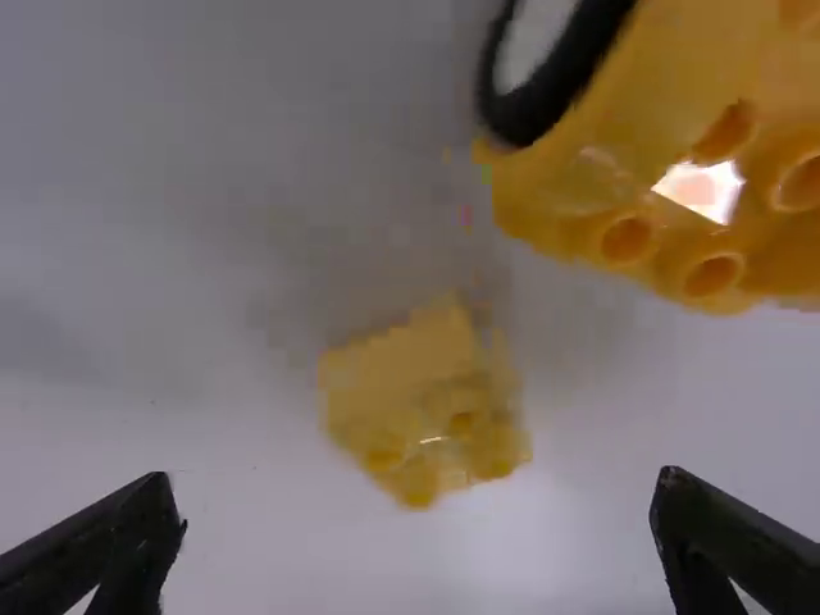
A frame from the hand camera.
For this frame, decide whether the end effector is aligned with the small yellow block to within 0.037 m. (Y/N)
Y
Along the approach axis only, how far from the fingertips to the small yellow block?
0.007 m along the approach axis.
